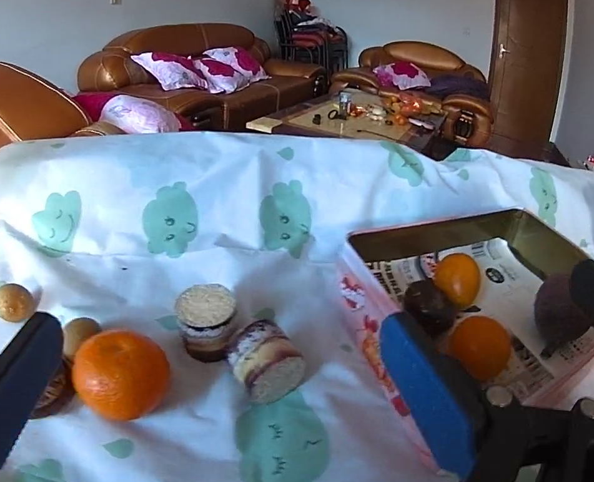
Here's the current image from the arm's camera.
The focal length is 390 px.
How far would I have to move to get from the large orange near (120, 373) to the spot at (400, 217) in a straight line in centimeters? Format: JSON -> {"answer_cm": 24.6}
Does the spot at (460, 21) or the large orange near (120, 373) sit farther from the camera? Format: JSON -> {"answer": "spot at (460, 21)"}
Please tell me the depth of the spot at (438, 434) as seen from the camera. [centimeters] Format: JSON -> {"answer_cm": 7.6}
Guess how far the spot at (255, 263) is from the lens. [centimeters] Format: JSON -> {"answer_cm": 25.9}
